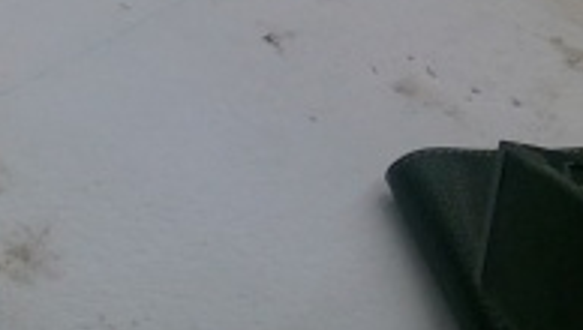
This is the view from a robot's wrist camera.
What depth would a depth sensor at the camera report for the point at column 560, row 13?
In camera coordinates, the point at column 560, row 13 has a depth of 29.2 centimeters.

Work out how far the point at column 181, row 250 is from the camera's viewpoint.
The point at column 181, row 250 sits 16.9 centimeters from the camera.

Which one is closer up, the point at column 82, row 157 or the point at column 422, row 16?
From the camera's viewpoint, the closer of the point at column 82, row 157 and the point at column 422, row 16 is the point at column 82, row 157.

Depth estimate for the point at column 311, row 241, please.
The depth of the point at column 311, row 241 is 18.1 centimeters.

